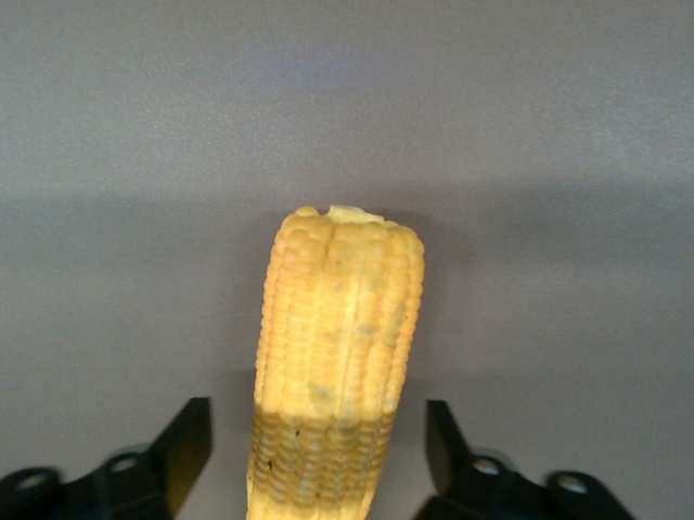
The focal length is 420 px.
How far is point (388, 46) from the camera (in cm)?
14.7
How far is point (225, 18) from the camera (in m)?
0.149
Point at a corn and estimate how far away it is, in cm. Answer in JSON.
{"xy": [337, 347], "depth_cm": 12.3}
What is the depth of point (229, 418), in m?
0.182
